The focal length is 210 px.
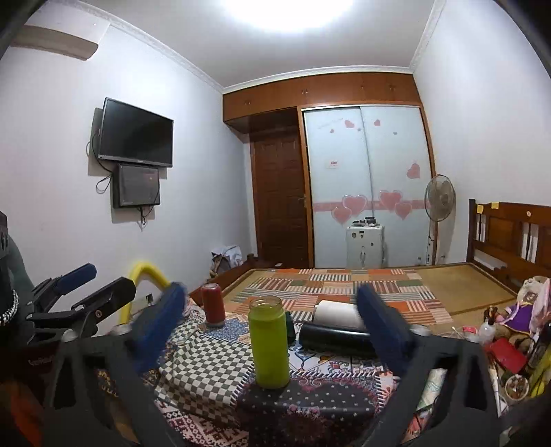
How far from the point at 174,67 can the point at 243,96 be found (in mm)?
1099

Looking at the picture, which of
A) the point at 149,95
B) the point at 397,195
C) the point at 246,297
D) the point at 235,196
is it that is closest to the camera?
the point at 246,297

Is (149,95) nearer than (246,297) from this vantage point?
No

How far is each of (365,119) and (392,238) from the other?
1395 mm

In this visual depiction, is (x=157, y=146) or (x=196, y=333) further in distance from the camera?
(x=157, y=146)

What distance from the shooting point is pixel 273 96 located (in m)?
2.310

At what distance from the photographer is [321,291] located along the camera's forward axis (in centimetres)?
120.2

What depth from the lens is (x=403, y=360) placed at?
6.6 cm

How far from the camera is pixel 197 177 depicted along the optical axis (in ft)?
6.846

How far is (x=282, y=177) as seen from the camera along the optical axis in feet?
10.024

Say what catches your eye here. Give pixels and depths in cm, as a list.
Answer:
- black bottle (335, 340): 39.1 cm
- white bottle (339, 313): 45.8 cm

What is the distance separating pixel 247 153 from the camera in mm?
3179

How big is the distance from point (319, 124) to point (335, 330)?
7.768 feet

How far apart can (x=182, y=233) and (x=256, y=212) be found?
1.572m

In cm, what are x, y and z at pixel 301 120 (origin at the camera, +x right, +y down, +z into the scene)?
(37.9, -126.4, 225.7)

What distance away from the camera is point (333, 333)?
1.322 feet

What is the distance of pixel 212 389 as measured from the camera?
310 mm

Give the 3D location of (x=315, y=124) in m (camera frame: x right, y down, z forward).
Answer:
(0.546, -1.216, 2.255)
